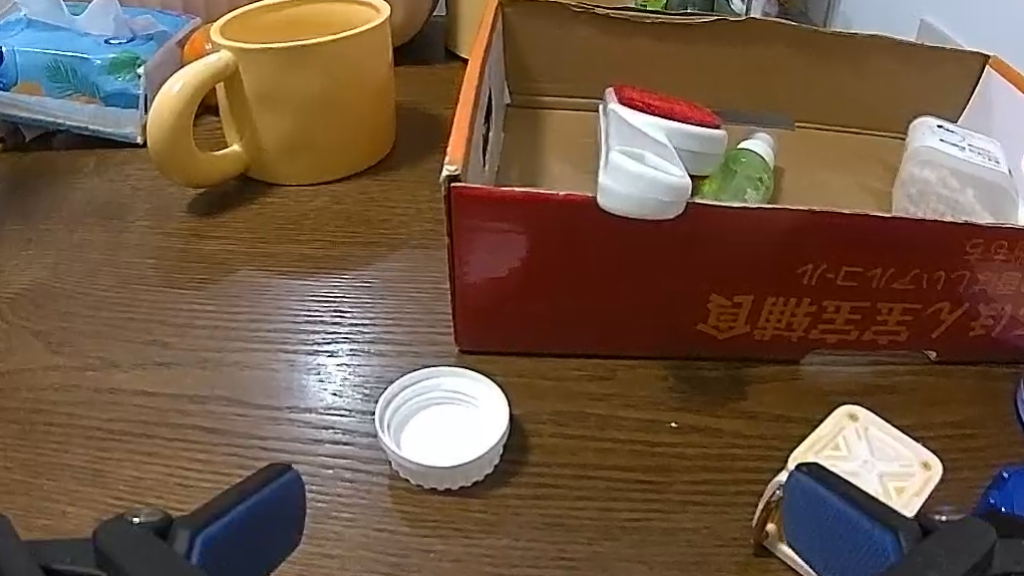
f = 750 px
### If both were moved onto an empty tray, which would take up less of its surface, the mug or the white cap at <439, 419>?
the white cap

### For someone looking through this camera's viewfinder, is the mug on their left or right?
left

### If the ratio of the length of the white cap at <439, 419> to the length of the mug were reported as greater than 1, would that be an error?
yes

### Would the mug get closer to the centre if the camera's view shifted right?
no

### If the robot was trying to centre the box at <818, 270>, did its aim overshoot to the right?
no

